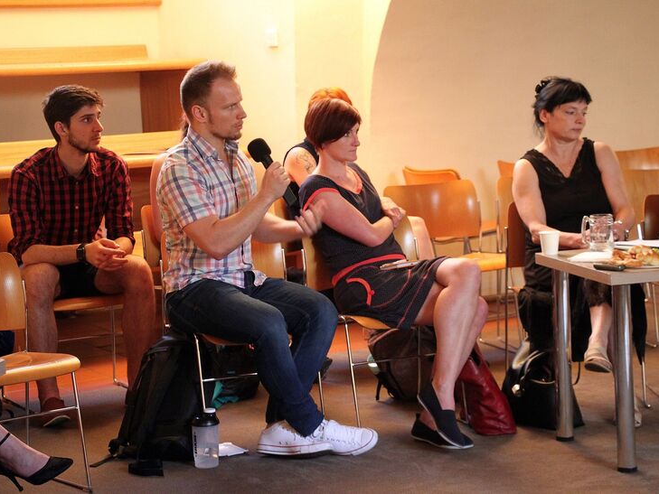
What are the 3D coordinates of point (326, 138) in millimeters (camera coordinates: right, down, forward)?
(-11, -427, 4164)

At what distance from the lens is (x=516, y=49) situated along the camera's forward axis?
6759 millimetres

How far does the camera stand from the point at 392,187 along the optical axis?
17.6 ft

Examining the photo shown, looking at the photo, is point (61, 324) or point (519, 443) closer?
point (519, 443)

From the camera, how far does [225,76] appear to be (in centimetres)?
387

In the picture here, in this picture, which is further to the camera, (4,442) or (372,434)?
(372,434)

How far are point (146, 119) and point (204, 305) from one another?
382 cm

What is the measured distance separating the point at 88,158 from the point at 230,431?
4.73ft

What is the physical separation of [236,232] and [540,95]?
5.34 feet

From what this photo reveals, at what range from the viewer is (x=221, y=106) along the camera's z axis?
12.6 ft

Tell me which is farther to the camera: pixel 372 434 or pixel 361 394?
pixel 361 394

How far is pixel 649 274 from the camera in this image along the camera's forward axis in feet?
10.9

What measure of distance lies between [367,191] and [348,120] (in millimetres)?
321

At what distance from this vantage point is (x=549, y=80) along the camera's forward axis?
4539 mm

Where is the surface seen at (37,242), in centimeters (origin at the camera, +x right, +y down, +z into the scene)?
(-126, -2, 457)

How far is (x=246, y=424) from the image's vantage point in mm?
4253

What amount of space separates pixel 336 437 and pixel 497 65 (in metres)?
3.63

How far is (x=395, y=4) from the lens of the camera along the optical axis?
6.13 m

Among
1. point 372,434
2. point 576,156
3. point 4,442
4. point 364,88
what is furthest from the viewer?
point 364,88

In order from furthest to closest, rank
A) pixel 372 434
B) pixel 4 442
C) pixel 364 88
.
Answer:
pixel 364 88
pixel 372 434
pixel 4 442

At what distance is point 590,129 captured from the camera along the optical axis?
23.4 ft

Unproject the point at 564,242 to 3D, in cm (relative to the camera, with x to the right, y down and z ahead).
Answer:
(94, -2, 424)

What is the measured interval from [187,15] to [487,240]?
248 cm
